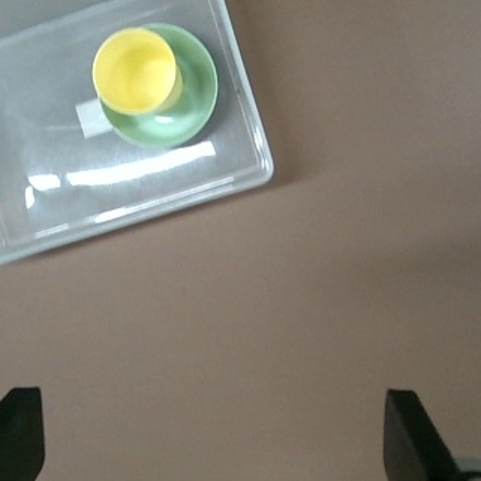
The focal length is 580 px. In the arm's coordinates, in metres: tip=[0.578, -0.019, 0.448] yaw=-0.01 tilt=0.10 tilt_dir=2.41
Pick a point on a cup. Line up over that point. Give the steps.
Cup: at (137, 78)
Where the gripper would land: (273, 254)
Error right in the image ≈ -0.112 m
Error up in the image ≈ 0.167 m
Image right, in the arm's axes = (cos(yaw), sin(yaw)) = (cos(-0.01), sin(-0.01)) = (1.000, -0.010)
Image up, in the arm's axes = (-sin(yaw), cos(yaw)) = (0.010, 1.000)
Move = error right × image right + error up × image up = -0.112 × (1.000, -0.010) + 0.167 × (0.010, 1.000) = (-0.110, 0.168) m
New position = tip + move = (0.578, -0.019) + (-0.110, 0.168) = (0.468, 0.149) m
Distance to move = √((-0.110)² + 0.168²) = 0.201 m
Lined up before the move (within 0.02 m)? 0.201 ≥ 0.02, so no
